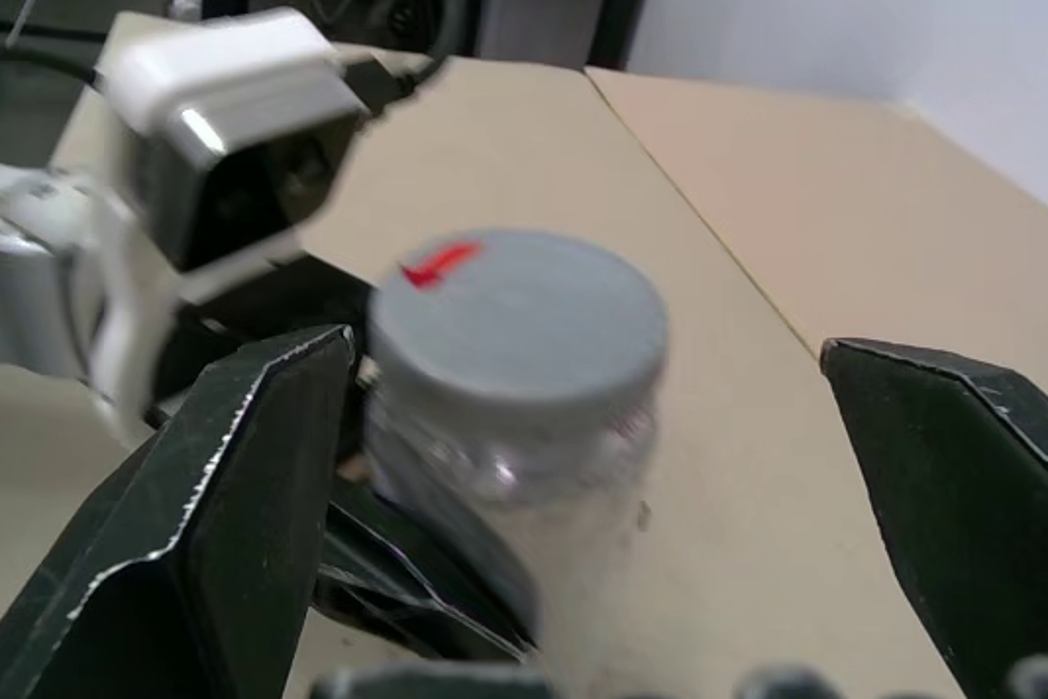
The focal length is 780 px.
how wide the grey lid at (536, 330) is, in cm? roughly 4.7cm
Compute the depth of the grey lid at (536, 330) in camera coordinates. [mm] That's 122mm.
